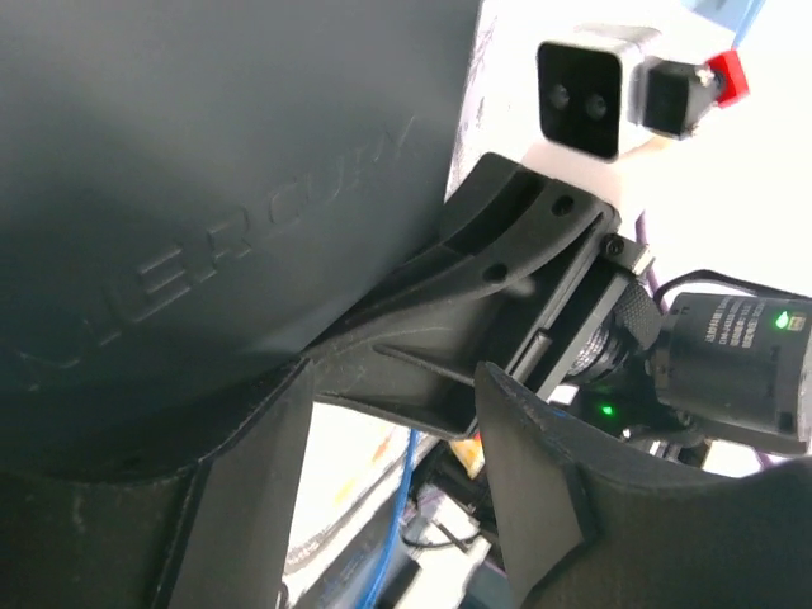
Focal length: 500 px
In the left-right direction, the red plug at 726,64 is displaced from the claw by 11.3 cm to the right.
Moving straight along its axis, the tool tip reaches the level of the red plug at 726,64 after 9.0 cm.
